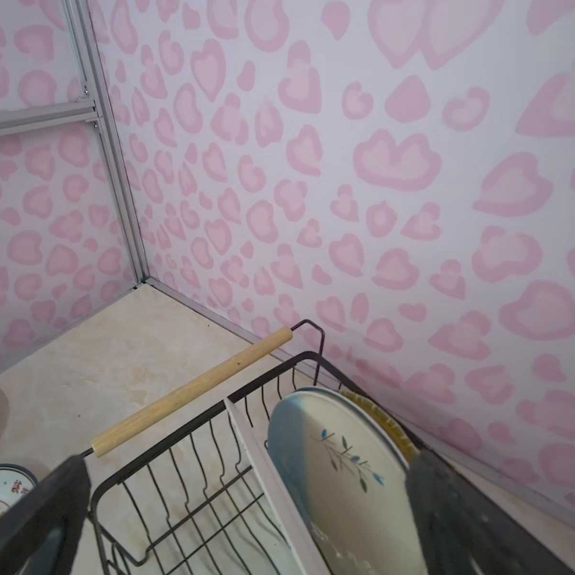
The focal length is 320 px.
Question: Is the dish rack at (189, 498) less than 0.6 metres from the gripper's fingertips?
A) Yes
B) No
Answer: A

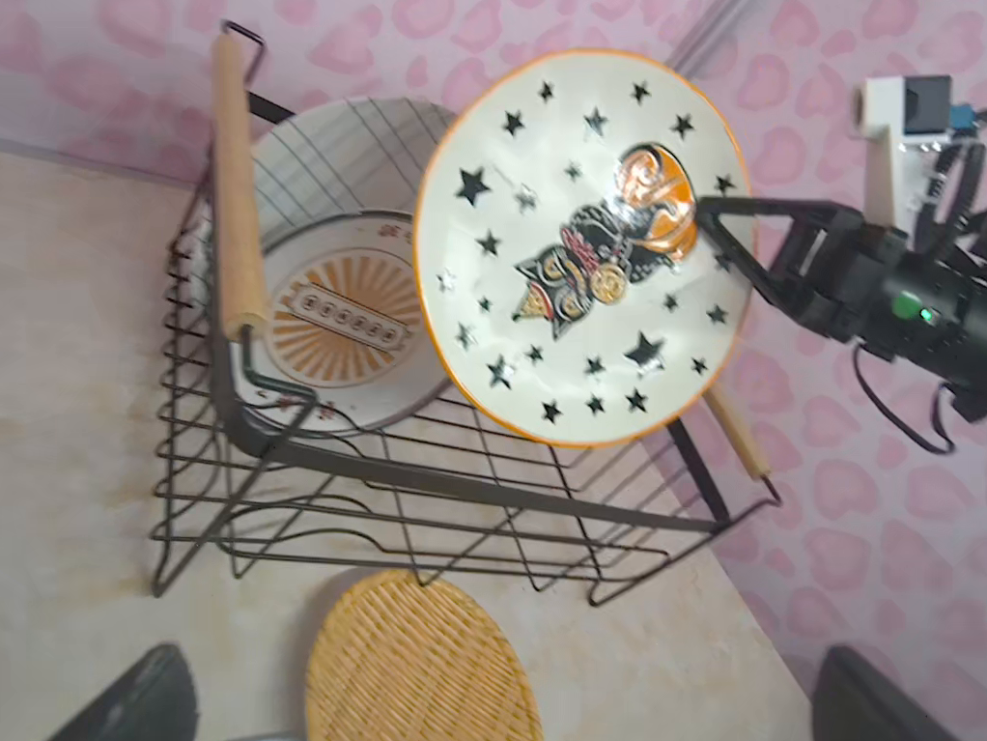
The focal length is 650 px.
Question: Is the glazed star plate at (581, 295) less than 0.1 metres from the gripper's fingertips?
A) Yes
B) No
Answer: B

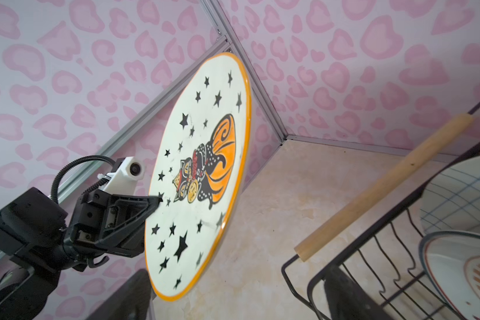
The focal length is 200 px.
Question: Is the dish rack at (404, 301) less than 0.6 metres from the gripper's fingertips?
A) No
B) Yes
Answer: B

